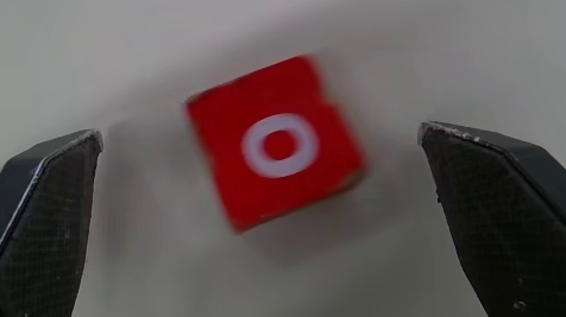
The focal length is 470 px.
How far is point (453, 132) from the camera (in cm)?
8.8
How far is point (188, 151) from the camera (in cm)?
10.9
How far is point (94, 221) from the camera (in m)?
0.104
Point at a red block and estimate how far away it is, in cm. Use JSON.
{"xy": [282, 146], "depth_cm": 9.8}
